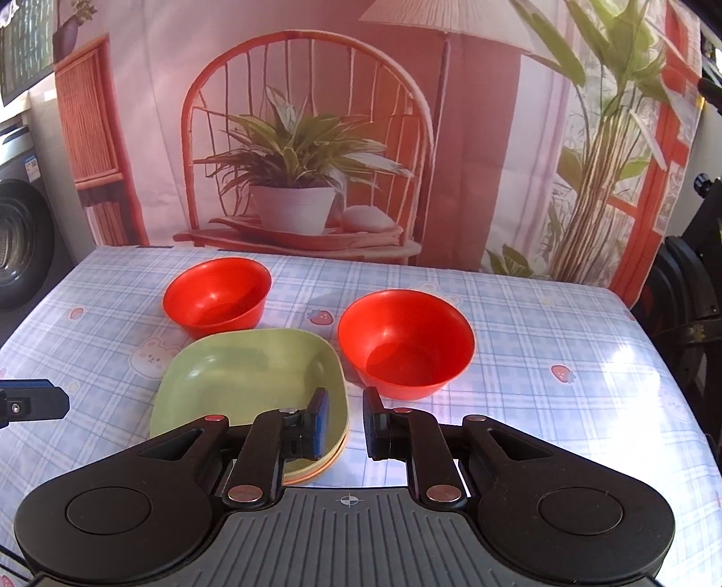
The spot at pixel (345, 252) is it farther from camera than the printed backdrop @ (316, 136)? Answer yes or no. yes
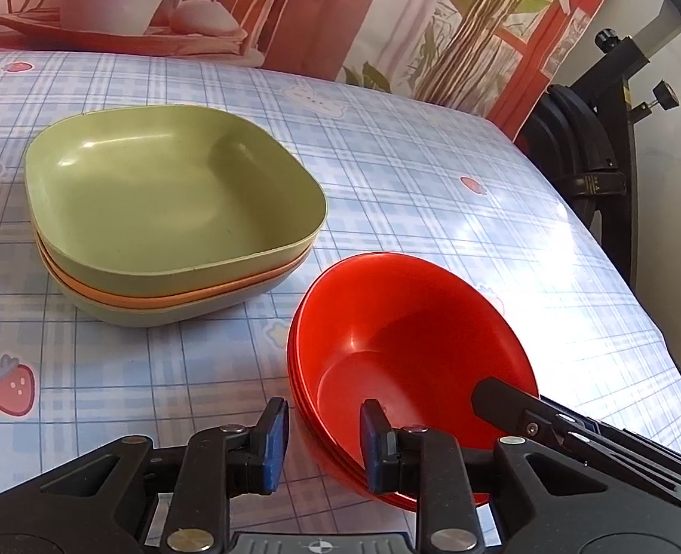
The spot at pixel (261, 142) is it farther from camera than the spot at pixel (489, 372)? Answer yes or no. yes
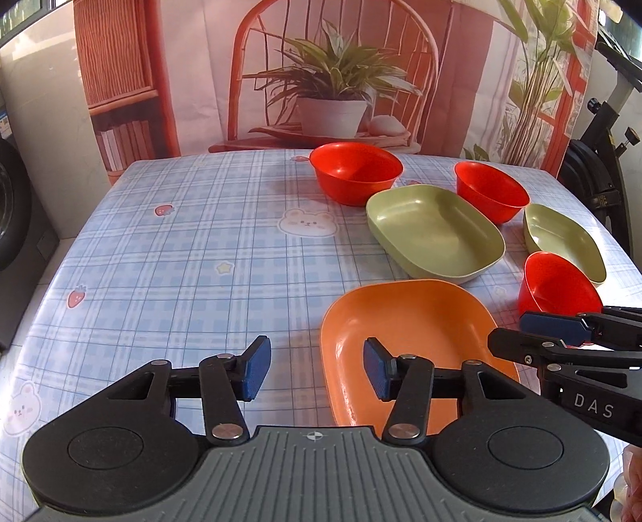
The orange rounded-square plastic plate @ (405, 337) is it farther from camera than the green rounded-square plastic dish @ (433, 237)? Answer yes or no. no
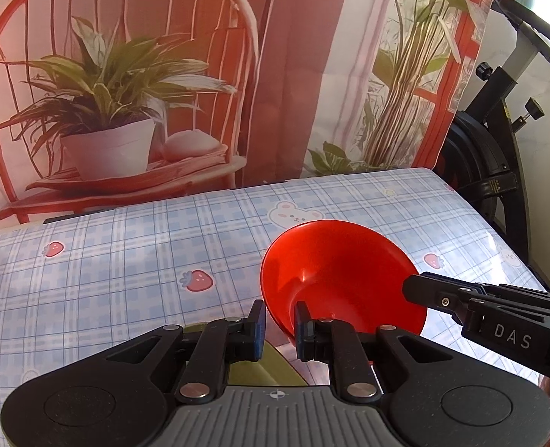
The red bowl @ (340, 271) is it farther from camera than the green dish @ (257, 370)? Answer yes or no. yes
